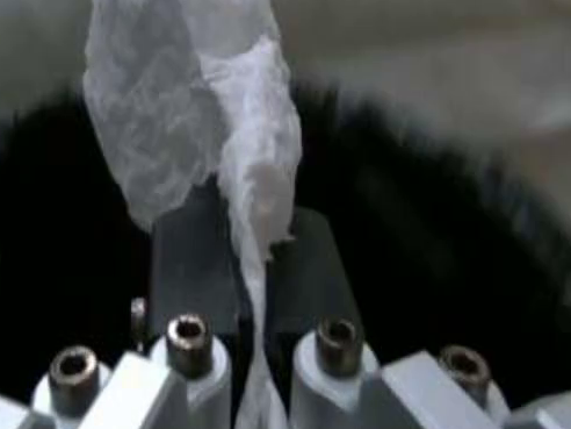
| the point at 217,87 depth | 11.8cm |
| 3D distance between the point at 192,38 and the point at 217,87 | 1.0cm |
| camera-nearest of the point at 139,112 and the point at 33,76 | the point at 139,112 |
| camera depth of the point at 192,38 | 11.8cm |
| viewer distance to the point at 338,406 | 9.1cm |
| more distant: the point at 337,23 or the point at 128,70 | the point at 337,23 |
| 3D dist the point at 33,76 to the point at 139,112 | 10.5cm |
